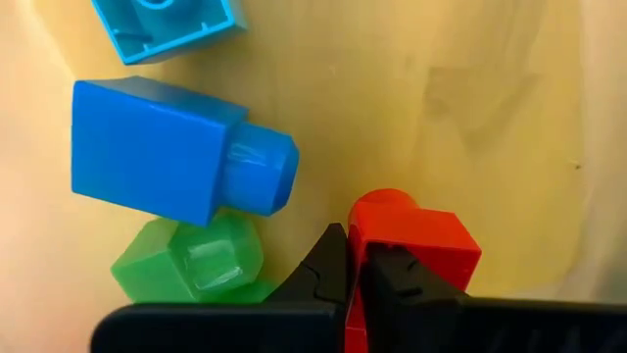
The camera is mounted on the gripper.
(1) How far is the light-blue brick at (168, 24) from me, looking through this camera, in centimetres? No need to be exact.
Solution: 8 cm.
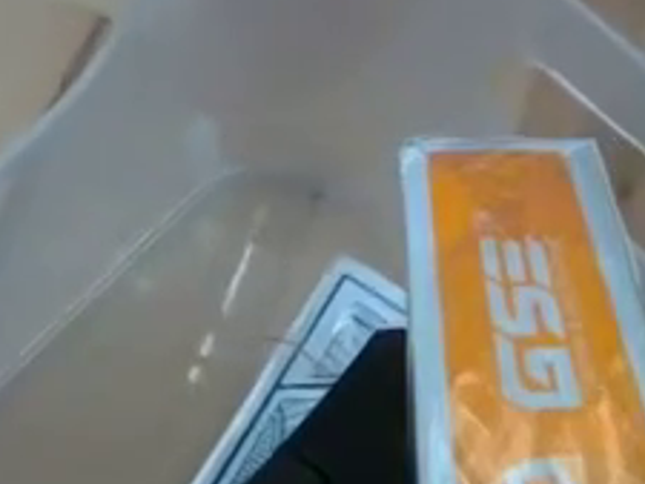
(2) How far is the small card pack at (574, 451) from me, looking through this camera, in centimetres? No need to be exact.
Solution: 7 cm.
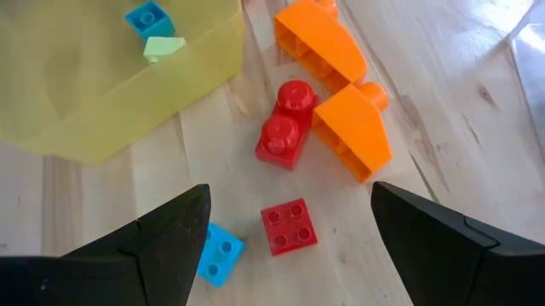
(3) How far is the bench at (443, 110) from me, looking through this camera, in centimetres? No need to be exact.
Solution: 23 cm.
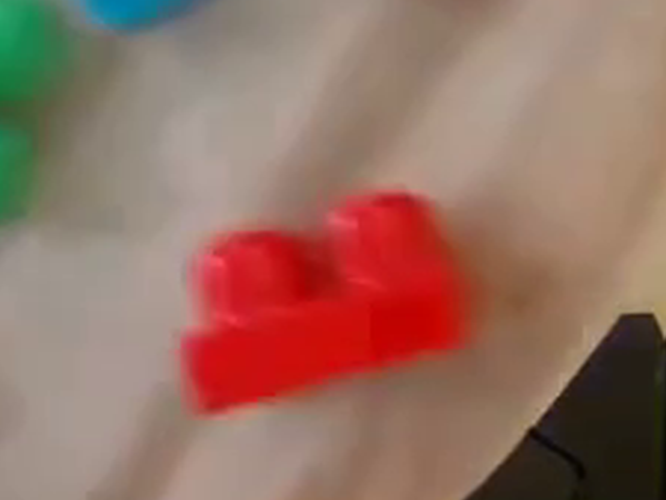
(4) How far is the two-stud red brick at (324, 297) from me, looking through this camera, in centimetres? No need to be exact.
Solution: 24 cm.
